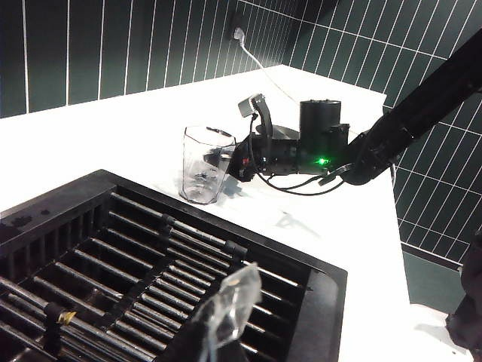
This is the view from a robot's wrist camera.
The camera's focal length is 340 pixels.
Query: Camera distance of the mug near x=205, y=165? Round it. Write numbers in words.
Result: Forty-nine centimetres
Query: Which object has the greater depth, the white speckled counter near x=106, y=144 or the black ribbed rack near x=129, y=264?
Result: The white speckled counter
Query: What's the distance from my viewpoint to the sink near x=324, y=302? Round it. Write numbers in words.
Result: Thirty-nine centimetres
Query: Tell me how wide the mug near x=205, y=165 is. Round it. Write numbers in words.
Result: Six centimetres
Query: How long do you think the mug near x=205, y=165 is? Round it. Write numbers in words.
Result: Twelve centimetres
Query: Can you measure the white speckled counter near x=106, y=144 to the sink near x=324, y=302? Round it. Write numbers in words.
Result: Forty-seven centimetres
